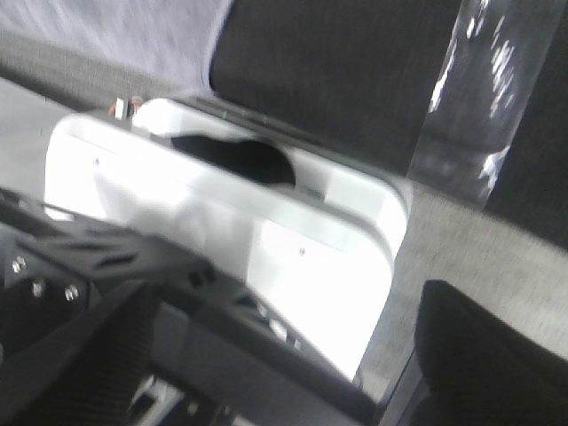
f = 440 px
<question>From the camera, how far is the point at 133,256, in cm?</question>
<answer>42.0 centimetres</answer>
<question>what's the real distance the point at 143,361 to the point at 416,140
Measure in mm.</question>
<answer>182 millimetres</answer>
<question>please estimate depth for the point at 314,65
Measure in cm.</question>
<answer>24.5 centimetres</answer>
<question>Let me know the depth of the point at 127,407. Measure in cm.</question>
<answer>10.5 centimetres</answer>
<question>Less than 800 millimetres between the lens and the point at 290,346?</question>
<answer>Yes</answer>
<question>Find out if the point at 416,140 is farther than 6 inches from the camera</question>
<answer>Yes</answer>
